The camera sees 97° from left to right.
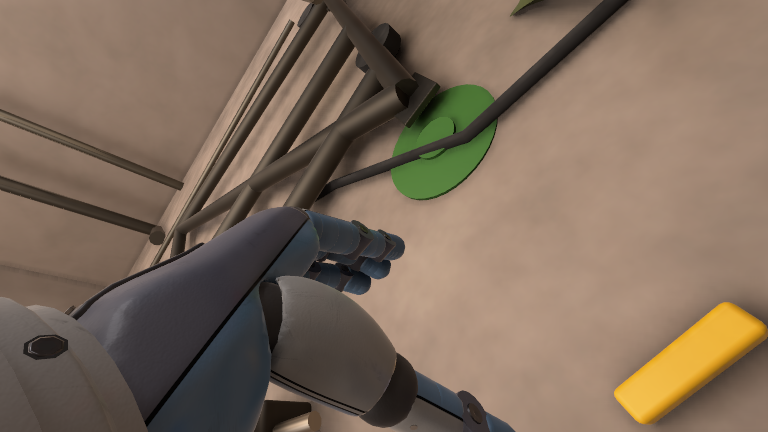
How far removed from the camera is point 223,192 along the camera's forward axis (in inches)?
63.45

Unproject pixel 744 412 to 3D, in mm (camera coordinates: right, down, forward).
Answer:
(251, 137, 237)

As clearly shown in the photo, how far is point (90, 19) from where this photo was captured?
6.903ft

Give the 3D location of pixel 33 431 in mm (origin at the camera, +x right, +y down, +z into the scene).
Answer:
(-34, 21, 33)

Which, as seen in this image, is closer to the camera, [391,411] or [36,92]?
[391,411]

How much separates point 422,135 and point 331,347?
0.561m

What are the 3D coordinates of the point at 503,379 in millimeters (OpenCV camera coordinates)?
(127, 174, 363)

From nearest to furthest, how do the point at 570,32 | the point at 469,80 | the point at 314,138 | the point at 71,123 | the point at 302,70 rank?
the point at 570,32 < the point at 469,80 < the point at 314,138 < the point at 302,70 < the point at 71,123

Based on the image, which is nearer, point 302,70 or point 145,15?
point 302,70

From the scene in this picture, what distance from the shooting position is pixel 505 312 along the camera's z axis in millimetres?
390

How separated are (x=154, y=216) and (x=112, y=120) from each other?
0.829m

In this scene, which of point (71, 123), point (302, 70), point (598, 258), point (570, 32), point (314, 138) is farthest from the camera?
point (71, 123)

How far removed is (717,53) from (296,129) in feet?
2.991

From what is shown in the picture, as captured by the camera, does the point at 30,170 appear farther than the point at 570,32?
Yes

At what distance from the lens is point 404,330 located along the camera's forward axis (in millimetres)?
488

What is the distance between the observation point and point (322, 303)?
0.261 feet

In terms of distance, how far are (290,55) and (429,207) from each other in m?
1.152

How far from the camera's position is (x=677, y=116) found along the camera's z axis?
1.107 ft

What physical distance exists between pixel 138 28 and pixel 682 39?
284.4cm

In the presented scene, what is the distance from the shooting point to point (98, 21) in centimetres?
212.2

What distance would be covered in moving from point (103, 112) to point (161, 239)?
98.2cm

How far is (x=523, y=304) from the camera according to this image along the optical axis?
37.8 centimetres

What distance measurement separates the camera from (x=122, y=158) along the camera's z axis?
2443 millimetres
